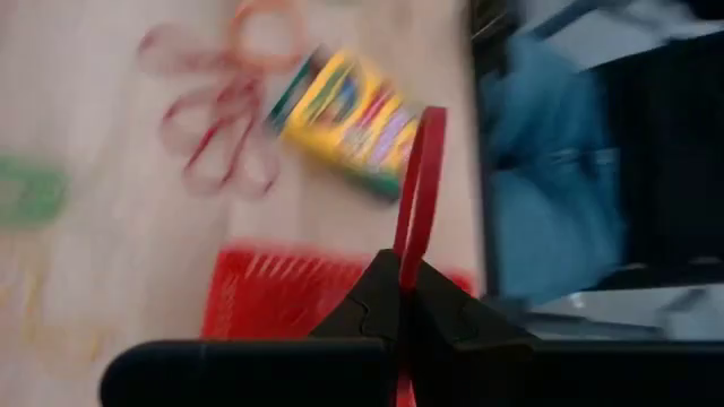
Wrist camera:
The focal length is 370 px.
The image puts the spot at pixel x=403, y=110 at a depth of 27 cm.
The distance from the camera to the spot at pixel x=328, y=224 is 26 cm.
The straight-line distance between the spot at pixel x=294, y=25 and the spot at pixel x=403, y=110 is 11 cm.
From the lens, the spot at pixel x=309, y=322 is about 24 cm away.
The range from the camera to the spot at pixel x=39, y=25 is 22 cm.
